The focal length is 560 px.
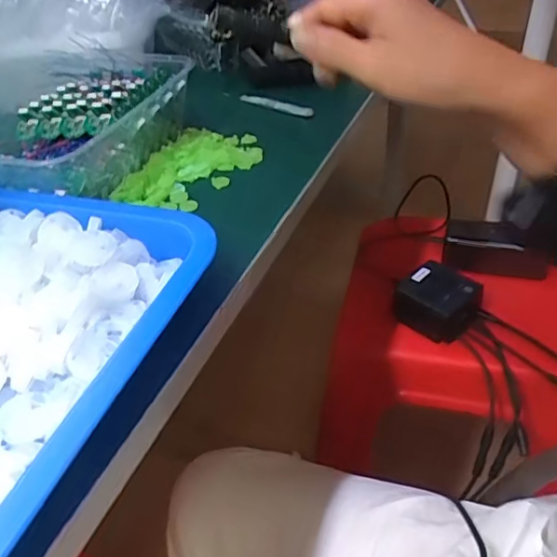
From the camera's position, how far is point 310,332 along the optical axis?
1.34 metres

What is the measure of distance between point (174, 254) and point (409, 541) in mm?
280

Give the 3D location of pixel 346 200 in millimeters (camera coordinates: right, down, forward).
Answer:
(162, -185, 1331)

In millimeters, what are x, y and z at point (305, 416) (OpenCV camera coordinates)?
(63, 319, 1300)

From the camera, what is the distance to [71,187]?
39.9 centimetres

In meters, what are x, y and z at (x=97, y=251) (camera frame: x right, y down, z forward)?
(-0.106, -0.016, 0.332)

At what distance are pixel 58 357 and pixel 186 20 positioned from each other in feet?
1.48

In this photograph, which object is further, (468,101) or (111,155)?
(111,155)

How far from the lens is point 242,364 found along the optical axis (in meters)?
1.25

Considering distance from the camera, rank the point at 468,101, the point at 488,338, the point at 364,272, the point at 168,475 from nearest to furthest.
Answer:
the point at 468,101 < the point at 488,338 < the point at 364,272 < the point at 168,475

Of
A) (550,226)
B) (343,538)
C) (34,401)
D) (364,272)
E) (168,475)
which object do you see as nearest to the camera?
(34,401)

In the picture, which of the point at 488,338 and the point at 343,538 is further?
the point at 488,338

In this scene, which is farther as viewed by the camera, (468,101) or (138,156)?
(138,156)

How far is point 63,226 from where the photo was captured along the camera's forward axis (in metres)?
0.35

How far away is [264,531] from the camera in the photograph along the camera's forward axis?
18.59 inches

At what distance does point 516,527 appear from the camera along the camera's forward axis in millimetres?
418

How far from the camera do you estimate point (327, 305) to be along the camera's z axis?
1354 mm

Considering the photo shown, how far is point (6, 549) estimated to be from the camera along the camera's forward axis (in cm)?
20.6

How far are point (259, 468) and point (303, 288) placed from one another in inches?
31.63

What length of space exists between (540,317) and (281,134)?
15.94 inches

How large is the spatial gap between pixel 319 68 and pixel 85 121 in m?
0.20

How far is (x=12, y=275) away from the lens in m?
0.32

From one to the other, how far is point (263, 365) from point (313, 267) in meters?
0.26
